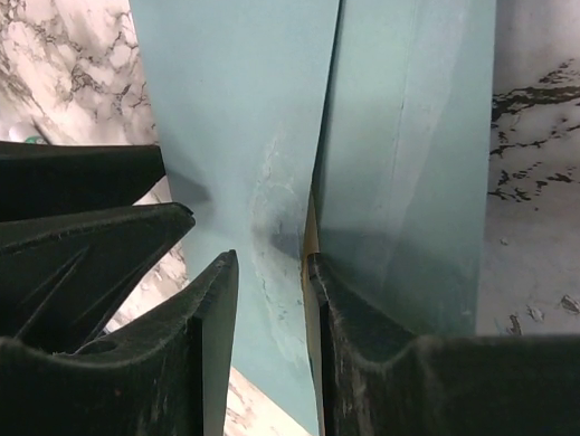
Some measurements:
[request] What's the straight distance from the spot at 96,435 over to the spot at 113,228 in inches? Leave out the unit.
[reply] 4
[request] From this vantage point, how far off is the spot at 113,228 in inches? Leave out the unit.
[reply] 6
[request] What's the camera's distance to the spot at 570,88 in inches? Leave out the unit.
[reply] 3
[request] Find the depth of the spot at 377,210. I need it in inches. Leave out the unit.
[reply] 5
